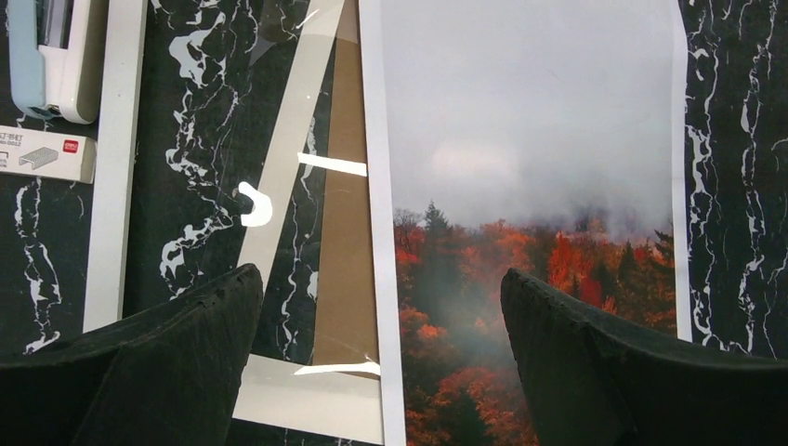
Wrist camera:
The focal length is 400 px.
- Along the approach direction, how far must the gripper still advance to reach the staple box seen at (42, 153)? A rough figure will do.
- About 12 cm
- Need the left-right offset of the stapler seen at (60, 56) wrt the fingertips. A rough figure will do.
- Left 21 cm
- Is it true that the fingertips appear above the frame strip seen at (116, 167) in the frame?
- No
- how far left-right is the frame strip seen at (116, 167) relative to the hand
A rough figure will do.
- Left 18 cm
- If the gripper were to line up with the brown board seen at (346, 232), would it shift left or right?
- Left
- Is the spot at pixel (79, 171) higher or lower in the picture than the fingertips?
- Higher
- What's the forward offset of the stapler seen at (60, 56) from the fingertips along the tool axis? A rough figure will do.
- About 17 cm
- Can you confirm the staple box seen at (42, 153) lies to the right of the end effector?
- No
